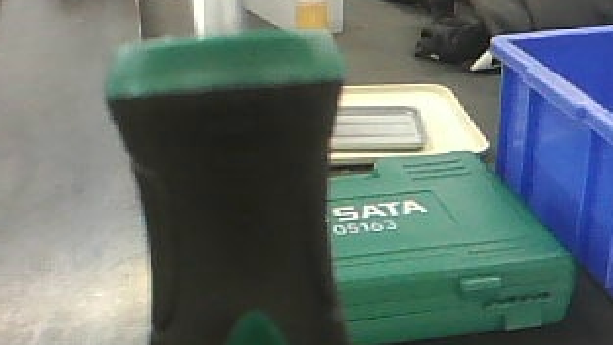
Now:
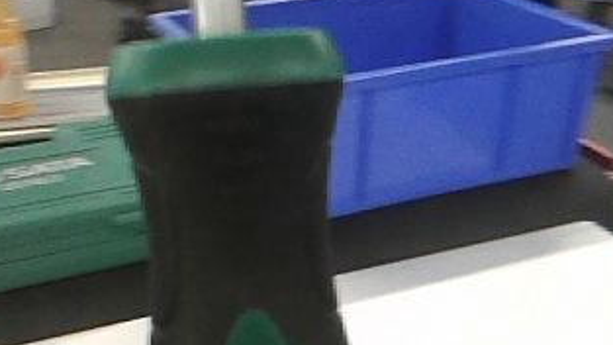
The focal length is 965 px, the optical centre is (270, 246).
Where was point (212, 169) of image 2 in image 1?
moved
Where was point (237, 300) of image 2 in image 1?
moved
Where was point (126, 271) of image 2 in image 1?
[464, 342]
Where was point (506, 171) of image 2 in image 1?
out of view
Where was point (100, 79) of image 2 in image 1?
[402, 98]
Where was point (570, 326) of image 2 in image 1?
out of view
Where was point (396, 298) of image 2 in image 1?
out of view
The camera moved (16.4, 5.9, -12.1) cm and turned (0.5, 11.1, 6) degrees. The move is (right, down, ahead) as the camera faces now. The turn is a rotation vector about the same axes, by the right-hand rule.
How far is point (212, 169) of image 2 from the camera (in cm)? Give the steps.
In image 1: it moved, so can't triangulate
Estimated depth ≈ 9.9 cm
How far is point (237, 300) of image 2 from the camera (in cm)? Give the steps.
In image 1: it moved, so can't triangulate
Estimated depth ≈ 10.0 cm
